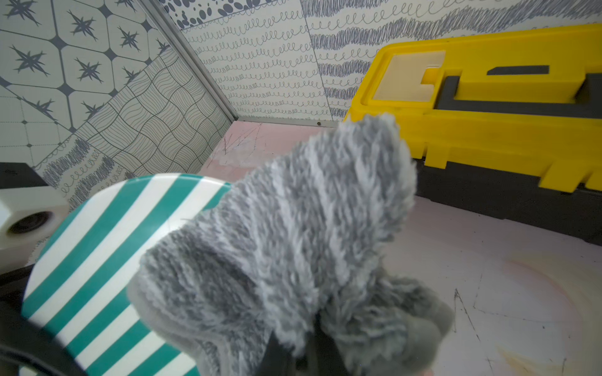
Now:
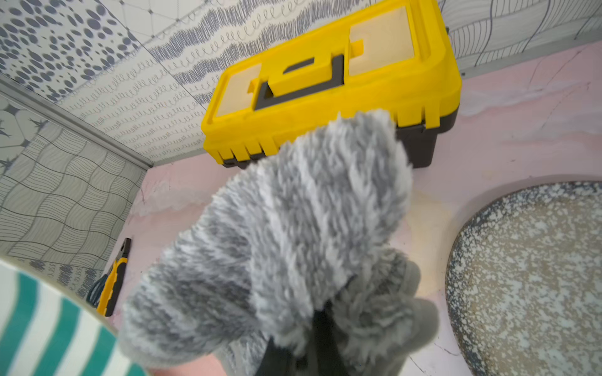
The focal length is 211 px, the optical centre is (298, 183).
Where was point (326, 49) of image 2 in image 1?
[574, 61]
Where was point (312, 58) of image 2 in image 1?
[546, 67]
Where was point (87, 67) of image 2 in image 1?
[228, 2]
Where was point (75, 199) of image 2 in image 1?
[170, 127]
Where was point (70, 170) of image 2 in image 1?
[174, 99]
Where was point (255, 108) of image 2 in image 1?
[436, 106]
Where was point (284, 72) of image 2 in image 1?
[490, 73]
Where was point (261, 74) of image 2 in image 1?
[447, 65]
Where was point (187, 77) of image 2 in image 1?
[325, 42]
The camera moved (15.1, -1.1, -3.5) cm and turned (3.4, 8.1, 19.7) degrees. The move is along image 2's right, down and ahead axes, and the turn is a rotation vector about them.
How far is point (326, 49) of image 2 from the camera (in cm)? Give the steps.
Match in image 1: (574, 61)
Lens distortion: small, but non-square pixels can throw off triangulation
Depth ≈ 28.5 cm
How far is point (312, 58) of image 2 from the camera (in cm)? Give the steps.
Match in image 1: (546, 67)
Lens distortion: small, but non-square pixels can throw off triangulation
Depth ≈ 29.1 cm
